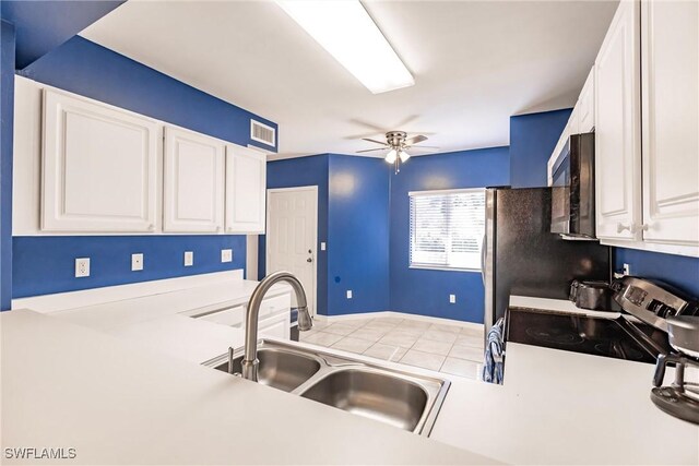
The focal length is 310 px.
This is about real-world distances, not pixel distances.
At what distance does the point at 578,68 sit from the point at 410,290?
132 inches

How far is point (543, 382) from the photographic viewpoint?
3.21 feet

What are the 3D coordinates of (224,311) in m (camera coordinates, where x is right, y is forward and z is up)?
(-0.85, 2.12, -0.53)

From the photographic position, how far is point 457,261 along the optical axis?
4414 millimetres

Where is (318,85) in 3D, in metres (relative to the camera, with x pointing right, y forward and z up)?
(-0.24, 2.46, 1.16)

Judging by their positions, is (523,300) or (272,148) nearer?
(523,300)

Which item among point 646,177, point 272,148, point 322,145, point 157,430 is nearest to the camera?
point 157,430

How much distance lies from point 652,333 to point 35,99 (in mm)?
3006

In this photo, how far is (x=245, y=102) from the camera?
2.77 m

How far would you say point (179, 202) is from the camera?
7.09 feet

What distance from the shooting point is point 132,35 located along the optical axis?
183 centimetres

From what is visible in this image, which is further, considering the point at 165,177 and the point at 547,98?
the point at 547,98

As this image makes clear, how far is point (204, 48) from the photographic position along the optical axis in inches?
77.3

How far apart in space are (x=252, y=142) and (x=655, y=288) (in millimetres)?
3047

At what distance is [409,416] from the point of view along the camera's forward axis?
3.07 ft

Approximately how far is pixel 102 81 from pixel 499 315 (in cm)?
302

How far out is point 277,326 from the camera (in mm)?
2447

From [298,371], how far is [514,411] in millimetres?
712

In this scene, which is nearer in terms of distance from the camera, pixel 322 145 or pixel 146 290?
pixel 146 290

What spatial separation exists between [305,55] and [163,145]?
1102 mm

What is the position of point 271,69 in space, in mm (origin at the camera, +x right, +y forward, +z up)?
(-552, 2215, 1159)

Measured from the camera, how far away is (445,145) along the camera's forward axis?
412 centimetres

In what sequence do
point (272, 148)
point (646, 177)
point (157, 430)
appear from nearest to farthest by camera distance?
point (157, 430), point (646, 177), point (272, 148)
